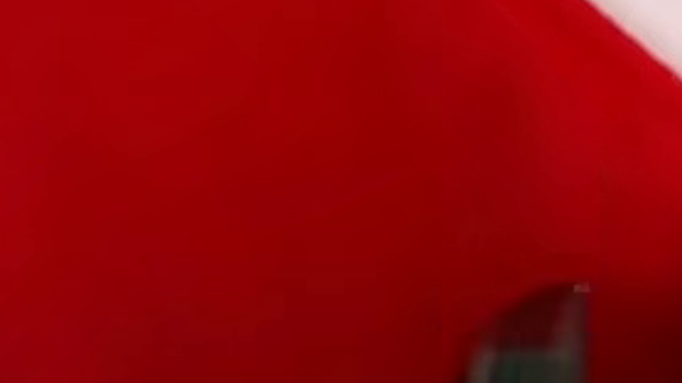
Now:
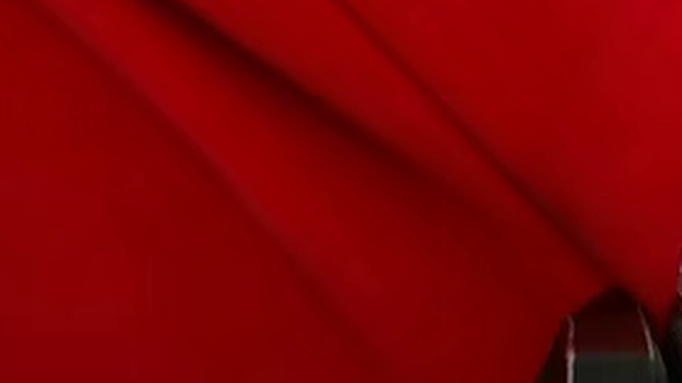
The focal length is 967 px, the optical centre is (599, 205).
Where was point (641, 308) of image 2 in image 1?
on the gripper
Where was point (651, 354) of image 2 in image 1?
on the gripper
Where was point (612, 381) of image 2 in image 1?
on the gripper
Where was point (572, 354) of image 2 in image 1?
on the gripper
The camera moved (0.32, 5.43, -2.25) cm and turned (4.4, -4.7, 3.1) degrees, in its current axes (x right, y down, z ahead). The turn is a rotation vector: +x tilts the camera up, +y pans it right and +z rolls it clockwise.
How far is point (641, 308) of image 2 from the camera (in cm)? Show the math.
Same point in image 1: it moves with the camera, so can't triangulate
Depth ≈ 8.6 cm
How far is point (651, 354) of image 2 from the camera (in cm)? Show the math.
Same point in image 1: it moves with the camera, so can't triangulate
Depth ≈ 7.4 cm
